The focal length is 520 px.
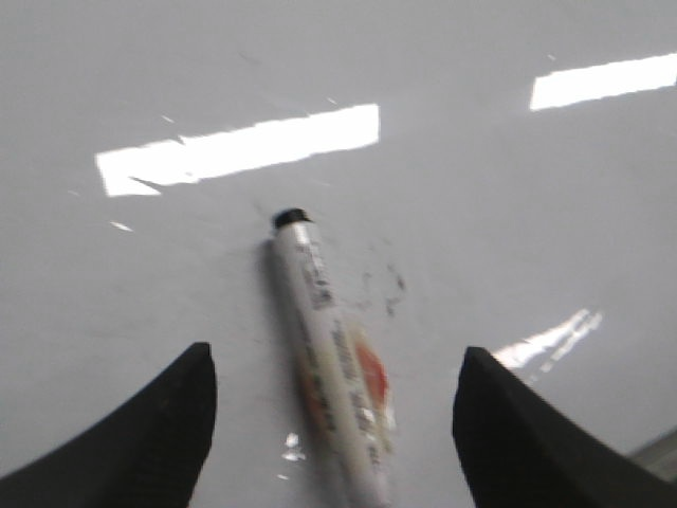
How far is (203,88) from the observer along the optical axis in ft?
0.699

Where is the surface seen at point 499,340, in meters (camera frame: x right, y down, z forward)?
(0.067, 0.044, 0.217)

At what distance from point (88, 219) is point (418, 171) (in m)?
0.133

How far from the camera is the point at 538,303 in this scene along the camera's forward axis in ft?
0.753

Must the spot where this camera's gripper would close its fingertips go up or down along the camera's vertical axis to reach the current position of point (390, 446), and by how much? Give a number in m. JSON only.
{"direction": "down", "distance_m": 0.043}

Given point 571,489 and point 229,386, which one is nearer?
point 571,489

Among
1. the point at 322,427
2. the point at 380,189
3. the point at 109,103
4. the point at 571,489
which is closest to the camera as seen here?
the point at 571,489

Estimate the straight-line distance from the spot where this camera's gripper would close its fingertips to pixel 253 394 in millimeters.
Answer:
72

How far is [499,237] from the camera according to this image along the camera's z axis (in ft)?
0.768

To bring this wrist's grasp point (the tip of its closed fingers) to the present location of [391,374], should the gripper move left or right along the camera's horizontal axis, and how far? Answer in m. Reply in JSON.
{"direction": "right", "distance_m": 0.020}

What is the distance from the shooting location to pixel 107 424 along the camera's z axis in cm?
8.0

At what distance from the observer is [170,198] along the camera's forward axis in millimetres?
193

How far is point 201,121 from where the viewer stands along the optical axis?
8.17 inches

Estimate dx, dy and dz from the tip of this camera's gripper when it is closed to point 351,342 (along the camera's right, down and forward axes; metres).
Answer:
(0.005, 0.006, 0.069)

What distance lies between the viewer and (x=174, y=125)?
0.203 meters

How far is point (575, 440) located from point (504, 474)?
0.052ft

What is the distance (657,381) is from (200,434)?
22.2 cm

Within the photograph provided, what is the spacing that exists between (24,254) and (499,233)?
7.31 inches

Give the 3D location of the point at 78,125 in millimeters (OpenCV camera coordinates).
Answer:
(-95, -39, 192)

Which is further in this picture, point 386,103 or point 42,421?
point 386,103

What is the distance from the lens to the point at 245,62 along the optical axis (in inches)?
8.81

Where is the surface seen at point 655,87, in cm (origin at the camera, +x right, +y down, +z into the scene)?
(18.6, -8.5, 30.9)

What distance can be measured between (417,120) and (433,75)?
29 mm

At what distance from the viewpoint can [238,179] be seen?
0.667ft

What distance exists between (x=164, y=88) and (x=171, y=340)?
0.326ft

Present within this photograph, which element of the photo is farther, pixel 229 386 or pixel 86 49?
pixel 86 49

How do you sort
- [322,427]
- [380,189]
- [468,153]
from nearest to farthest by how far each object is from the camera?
1. [322,427]
2. [380,189]
3. [468,153]
